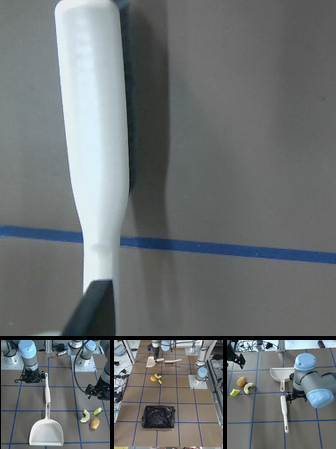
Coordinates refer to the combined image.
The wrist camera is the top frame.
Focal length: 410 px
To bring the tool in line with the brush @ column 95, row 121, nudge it left.
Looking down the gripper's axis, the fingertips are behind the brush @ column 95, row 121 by 9.5 cm.
